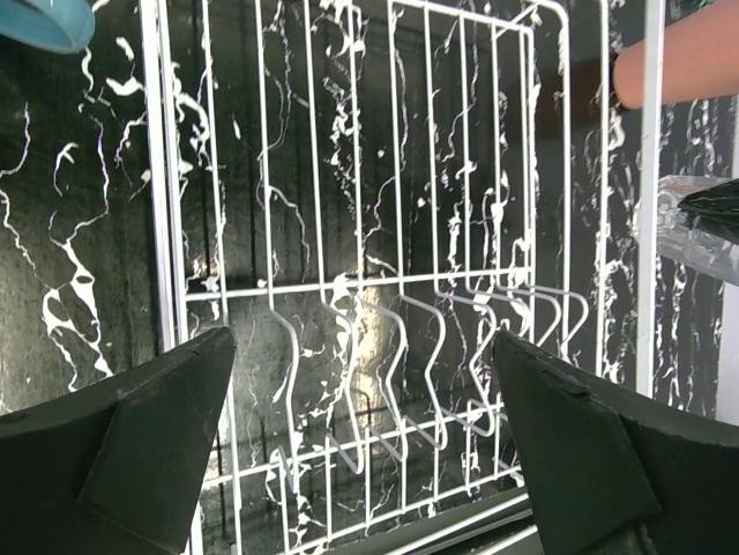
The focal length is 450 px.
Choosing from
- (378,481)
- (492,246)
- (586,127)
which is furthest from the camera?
(586,127)

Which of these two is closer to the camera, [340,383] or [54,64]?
[54,64]

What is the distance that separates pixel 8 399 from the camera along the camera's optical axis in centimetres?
22.7

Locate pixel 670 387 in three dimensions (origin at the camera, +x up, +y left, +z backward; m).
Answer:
(-0.130, -0.366, -0.545)

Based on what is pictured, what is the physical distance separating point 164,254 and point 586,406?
23.8 centimetres

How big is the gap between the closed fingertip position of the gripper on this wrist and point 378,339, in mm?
186

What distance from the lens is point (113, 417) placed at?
78 millimetres

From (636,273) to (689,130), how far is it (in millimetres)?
194

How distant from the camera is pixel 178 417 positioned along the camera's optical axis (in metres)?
0.10

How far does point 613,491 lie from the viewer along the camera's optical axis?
0.256 ft

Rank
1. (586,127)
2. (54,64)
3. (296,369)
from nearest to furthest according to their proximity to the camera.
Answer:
(54,64)
(296,369)
(586,127)

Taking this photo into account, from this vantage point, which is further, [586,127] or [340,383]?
[586,127]

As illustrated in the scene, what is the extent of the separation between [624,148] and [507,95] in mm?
173

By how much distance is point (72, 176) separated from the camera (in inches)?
9.19

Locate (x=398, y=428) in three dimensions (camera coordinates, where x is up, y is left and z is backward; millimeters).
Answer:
(-112, -21, -345)

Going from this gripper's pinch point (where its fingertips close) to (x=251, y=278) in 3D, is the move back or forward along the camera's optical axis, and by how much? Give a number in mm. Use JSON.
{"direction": "forward", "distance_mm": 134}

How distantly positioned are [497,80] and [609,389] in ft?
1.12

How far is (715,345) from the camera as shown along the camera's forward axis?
1.950 ft

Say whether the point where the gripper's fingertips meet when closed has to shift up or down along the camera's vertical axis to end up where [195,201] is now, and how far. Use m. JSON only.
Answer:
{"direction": "up", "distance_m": 0.066}

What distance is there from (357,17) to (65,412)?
312mm

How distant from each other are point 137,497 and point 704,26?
1.660ft

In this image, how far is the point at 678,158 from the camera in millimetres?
520

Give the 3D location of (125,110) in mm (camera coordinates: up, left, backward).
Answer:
(93, 134, -243)

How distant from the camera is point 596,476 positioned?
84mm

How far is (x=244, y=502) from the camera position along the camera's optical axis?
0.954 ft

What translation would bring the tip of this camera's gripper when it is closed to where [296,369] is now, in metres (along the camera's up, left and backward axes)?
(-0.039, 0.048, -0.149)

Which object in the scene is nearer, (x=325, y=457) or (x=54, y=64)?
(x=54, y=64)
